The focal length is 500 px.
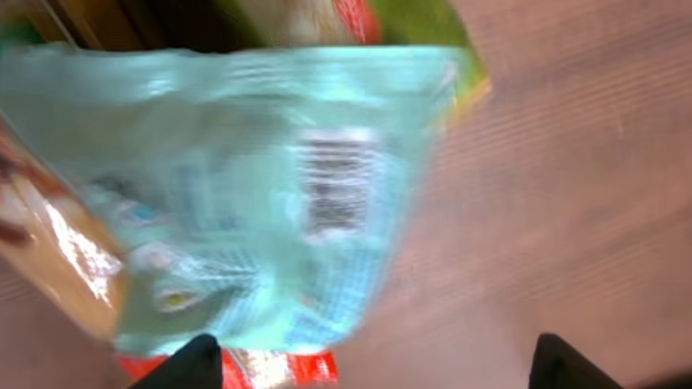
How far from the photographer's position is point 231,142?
0.344 feet

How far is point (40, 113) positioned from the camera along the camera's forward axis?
0.11m

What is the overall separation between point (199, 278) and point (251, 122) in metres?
0.05

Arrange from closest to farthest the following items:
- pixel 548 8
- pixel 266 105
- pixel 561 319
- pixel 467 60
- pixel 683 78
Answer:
pixel 266 105, pixel 467 60, pixel 548 8, pixel 683 78, pixel 561 319

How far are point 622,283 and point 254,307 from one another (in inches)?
8.86

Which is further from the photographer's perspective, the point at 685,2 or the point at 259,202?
the point at 685,2

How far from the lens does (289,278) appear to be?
12.9 centimetres

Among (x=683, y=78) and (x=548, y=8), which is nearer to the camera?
(x=548, y=8)

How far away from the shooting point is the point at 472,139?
196mm

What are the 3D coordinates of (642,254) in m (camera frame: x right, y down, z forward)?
(0.158, 0.032, 0.256)

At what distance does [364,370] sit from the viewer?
0.933 ft

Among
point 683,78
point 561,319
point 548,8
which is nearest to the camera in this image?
point 548,8

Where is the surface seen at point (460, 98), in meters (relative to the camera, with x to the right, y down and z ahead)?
(0.030, -0.025, 0.126)

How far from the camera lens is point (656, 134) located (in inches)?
8.16

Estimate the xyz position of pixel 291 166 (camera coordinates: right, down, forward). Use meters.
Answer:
(-0.012, -0.006, 0.107)

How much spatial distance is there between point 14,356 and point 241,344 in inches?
6.09

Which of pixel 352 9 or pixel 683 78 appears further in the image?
pixel 683 78

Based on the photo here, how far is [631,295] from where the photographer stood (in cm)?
27.8

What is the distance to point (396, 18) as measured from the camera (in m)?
0.12

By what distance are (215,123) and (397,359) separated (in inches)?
8.56

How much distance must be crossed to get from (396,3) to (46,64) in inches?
3.25

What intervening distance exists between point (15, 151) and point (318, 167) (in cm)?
8.4

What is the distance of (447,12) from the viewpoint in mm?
135
